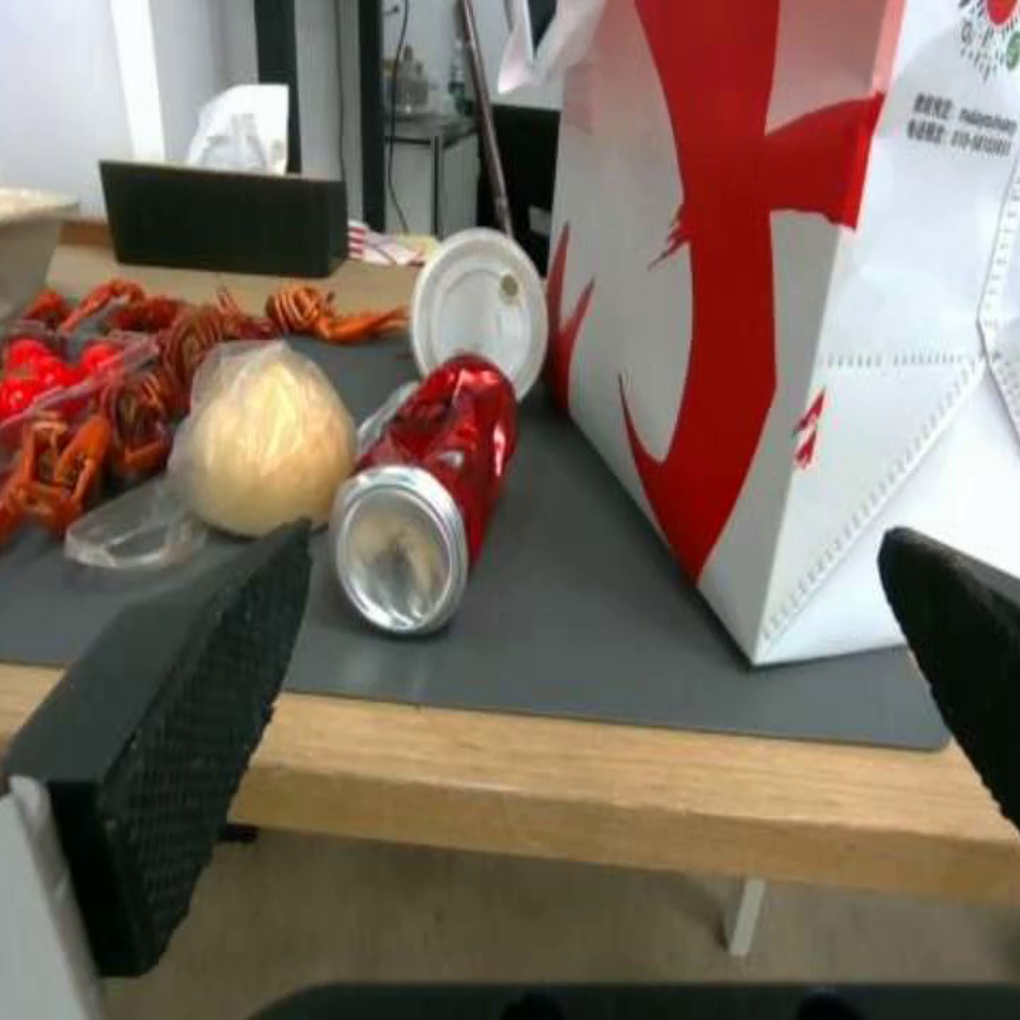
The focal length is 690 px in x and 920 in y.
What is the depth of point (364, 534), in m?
0.267
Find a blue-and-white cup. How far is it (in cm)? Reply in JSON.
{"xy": [478, 308], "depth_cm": 44.4}
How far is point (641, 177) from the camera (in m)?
0.331
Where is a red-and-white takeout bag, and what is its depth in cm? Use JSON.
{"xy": [873, 285], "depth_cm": 23.5}
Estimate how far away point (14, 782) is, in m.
0.070
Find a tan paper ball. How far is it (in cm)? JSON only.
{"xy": [261, 439], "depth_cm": 31.8}
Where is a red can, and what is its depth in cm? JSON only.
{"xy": [431, 488], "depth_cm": 26.2}
